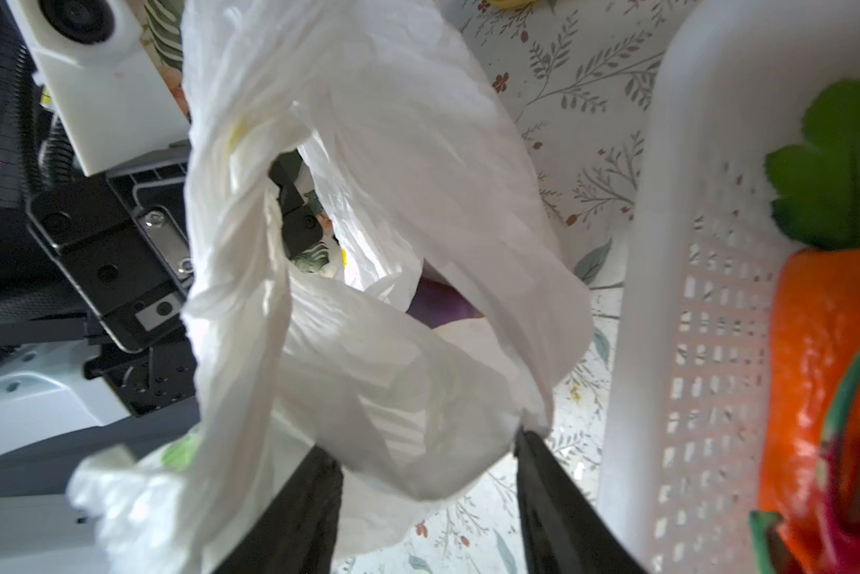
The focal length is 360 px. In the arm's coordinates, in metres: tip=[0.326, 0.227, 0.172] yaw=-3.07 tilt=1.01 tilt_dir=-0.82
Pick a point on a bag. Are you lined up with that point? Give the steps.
Bag: at (312, 73)
Going straight down, the gripper lands at: (623, 392)
Gap right in the picture ≈ -0.002 m
Gap up in the picture ≈ 0.087 m
Picture right, in the arm's axes = (cos(yaw), sin(yaw)) = (cos(-3.07), sin(-3.07)) = (-0.997, -0.072)
Picture up, in the arm's axes = (-sin(yaw), cos(yaw)) = (0.072, -0.997)
Move = gap right * picture right + gap up * picture up = -0.002 * (-0.997, -0.072) + 0.087 * (0.072, -0.997) = (0.008, -0.087) m
New position = tip + move = (0.326, 0.227) + (0.008, -0.087) = (0.334, 0.140) m
Length of the move = sqrt(0.008^2 + (-0.087)^2) = 0.087 m
Lined up (within 0.02 m)? 0.087 >= 0.02, so no
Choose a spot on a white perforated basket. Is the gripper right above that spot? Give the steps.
White perforated basket: at (832, 9)
Going straight down, the gripper lands at: (623, 392)
Gap right in the picture ≈ 0.098 m
Gap up in the picture ≈ 0.111 m
Picture right, in the arm's axes = (cos(yaw), sin(yaw)) = (cos(-3.07), sin(-3.07)) = (-0.997, -0.072)
Picture up, in the arm's axes = (-sin(yaw), cos(yaw)) = (0.072, -0.997)
Move = gap right * picture right + gap up * picture up = 0.098 * (-0.997, -0.072) + 0.111 * (0.072, -0.997) = (-0.090, -0.118) m
New position = tip + move = (0.326, 0.227) + (-0.090, -0.118) = (0.236, 0.109) m
Length of the move = sqrt((-0.090)^2 + (-0.118)^2) = 0.148 m
Lined up (within 0.02 m)? 0.148 >= 0.02, so no
